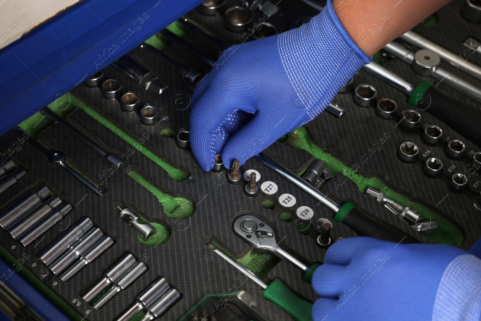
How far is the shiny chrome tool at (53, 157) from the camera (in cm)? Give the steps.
Edge pixels: (18, 133), (103, 192)
Actual span parallel to the image plane ≈ 9.1 cm
Span in pixels = sqrt((103 - 18)^2 + (192 - 133)^2) = 103 px
Focal length ≈ 1110 px
Distance = focal length * actual span / span in pixels = 1110 * 9.1 / 103 = 98.1 cm
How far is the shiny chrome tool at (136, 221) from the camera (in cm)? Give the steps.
Edge pixels: (117, 205), (150, 236)
Actual span parallel to the image plane ≈ 3.8 cm
Span in pixels = sqrt((150 - 117)^2 + (236 - 205)^2) = 45 px
Distance = focal length * actual span / span in pixels = 1110 * 3.8 / 45 = 93.7 cm
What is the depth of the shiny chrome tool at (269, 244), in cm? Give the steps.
Edge pixels: (236, 218), (311, 276)
Actual span parallel to the image plane ≈ 8.0 cm
Span in pixels = sqrt((311 - 236)^2 + (276 - 218)^2) = 95 px
Distance = focal length * actual span / span in pixels = 1110 * 8.0 / 95 = 93.5 cm
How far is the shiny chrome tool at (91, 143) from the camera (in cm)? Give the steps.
Edge pixels: (42, 109), (120, 164)
Actual span parallel to the image plane ≈ 8.5 cm
Span in pixels = sqrt((120 - 42)^2 + (164 - 109)^2) = 95 px
Distance = focal length * actual span / span in pixels = 1110 * 8.5 / 95 = 99.3 cm
